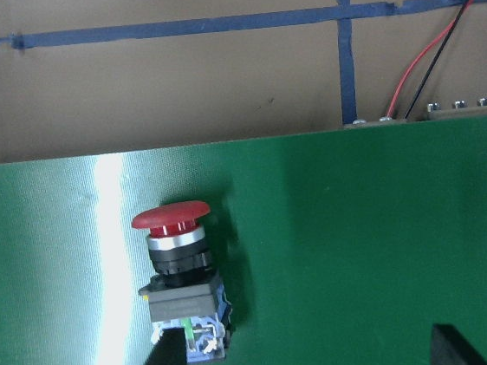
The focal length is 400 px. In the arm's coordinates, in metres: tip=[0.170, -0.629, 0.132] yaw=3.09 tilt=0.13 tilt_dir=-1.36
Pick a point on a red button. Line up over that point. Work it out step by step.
Red button: at (173, 219)
Going straight down, the gripper lands at: (302, 294)
Gap right in the image ≈ -0.064 m
Gap up in the image ≈ 0.045 m
Image right, in the arm's axes = (cos(yaw), sin(yaw)) = (cos(3.09), sin(3.09)) = (-0.999, 0.052)
Image up, in the arm's axes = (-sin(yaw), cos(yaw)) = (-0.052, -0.999)
Move = gap right × image right + gap up × image up = -0.064 × (-0.999, 0.052) + 0.045 × (-0.052, -0.999) = (0.062, -0.048) m
New position = tip + move = (0.170, -0.629) + (0.062, -0.048) = (0.232, -0.677) m
Distance to move = √(0.062² + (-0.048)²) = 0.078 m
Lined up to begin with (within 0.02 m)? 0.078 ≥ 0.02, so no
